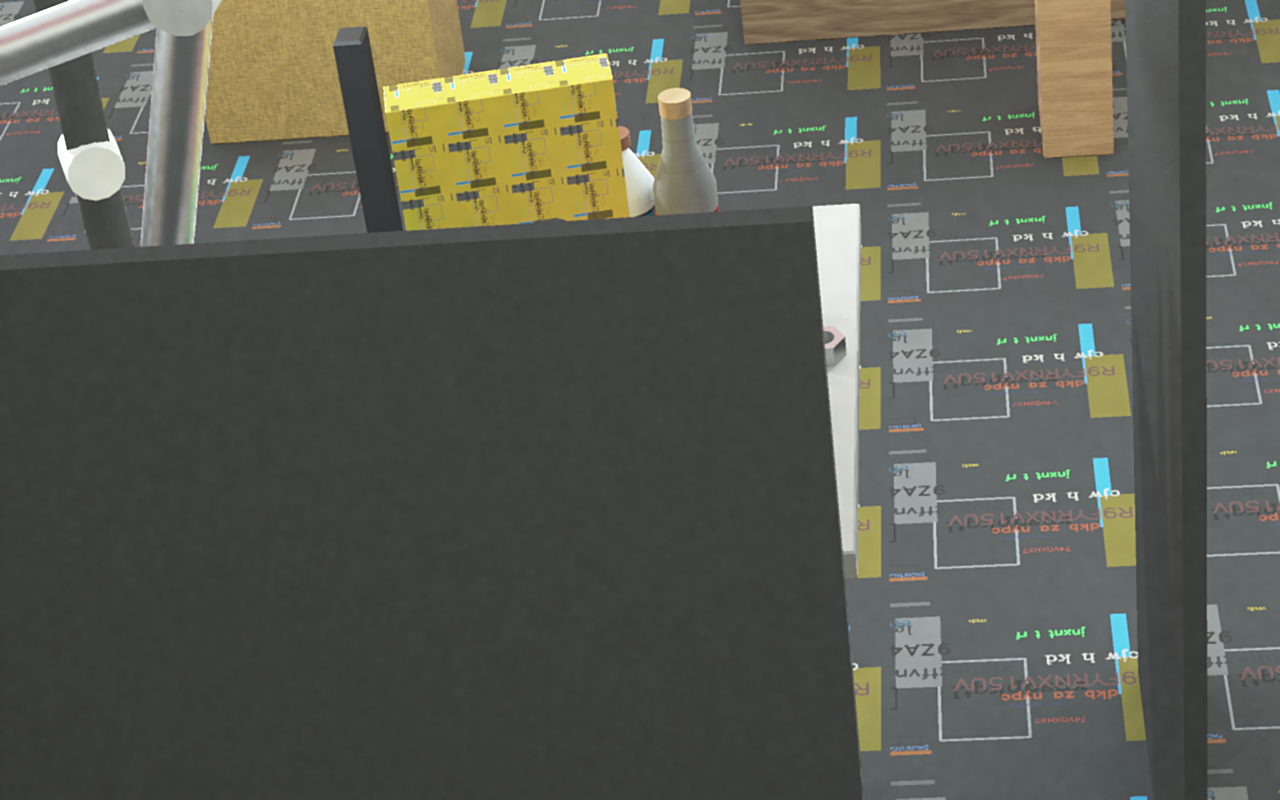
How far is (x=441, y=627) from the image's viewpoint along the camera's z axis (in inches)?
81.03

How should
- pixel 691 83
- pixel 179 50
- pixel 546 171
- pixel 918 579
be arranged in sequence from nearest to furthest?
pixel 179 50 → pixel 546 171 → pixel 918 579 → pixel 691 83

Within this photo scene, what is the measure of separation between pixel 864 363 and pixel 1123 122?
74.0cm

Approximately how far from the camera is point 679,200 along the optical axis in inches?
105.99

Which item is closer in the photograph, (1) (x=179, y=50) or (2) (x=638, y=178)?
(1) (x=179, y=50)

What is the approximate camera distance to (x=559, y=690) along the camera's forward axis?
2.082m

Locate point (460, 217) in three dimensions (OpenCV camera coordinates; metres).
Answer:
(-0.163, -0.166, 2.624)

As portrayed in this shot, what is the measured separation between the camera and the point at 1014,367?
3797 millimetres

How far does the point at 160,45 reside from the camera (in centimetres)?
237.4

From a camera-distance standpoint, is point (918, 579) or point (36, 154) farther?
point (36, 154)

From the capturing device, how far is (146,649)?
208.8 cm

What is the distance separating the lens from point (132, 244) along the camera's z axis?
280.0 cm

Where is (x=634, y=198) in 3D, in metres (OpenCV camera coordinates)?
(-0.005, -0.190, 2.723)

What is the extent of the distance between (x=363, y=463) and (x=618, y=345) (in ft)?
0.670

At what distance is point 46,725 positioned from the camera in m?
2.134

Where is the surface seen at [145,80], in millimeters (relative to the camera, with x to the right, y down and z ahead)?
(-825, -533, 4817)

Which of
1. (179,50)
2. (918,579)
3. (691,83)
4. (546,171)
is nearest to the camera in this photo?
(179,50)

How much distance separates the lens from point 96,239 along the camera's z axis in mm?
2778

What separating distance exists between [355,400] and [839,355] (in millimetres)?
818

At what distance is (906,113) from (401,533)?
253.5cm

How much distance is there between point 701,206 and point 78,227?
1938 mm

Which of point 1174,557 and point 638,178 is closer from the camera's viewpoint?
point 1174,557

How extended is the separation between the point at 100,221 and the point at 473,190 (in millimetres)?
398
